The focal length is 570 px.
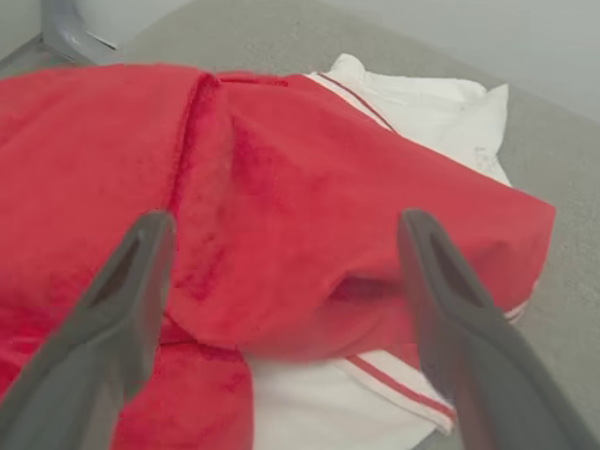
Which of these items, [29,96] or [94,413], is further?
[29,96]

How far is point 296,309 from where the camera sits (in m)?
0.20

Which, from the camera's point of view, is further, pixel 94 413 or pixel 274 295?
pixel 274 295

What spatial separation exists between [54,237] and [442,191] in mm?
168

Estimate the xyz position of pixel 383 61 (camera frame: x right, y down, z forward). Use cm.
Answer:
(6.3, -12.5, 42.8)

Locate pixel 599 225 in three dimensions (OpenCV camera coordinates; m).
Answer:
(0.186, 0.000, 0.352)

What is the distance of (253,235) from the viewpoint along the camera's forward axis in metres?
0.23

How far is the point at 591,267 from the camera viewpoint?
32.3cm

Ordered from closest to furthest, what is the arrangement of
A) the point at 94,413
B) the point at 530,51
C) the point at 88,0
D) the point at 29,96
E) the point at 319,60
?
the point at 94,413, the point at 29,96, the point at 319,60, the point at 530,51, the point at 88,0

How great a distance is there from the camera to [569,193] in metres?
0.37

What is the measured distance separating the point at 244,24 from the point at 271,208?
24.7 centimetres

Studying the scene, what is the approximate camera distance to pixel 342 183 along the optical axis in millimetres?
274

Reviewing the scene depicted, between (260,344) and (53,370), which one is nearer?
(53,370)

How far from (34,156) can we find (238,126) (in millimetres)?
92

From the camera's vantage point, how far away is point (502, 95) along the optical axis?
1.227 ft

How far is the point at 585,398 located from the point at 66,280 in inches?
9.10

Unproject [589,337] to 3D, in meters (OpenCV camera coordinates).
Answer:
(0.146, 0.057, 0.288)

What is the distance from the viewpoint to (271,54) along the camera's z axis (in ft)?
1.33

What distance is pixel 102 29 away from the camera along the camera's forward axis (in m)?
0.82

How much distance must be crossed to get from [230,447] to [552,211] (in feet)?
0.60

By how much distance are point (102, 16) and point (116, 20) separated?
0.083 ft

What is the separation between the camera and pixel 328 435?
0.23 m

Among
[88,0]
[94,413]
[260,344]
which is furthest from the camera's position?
[88,0]
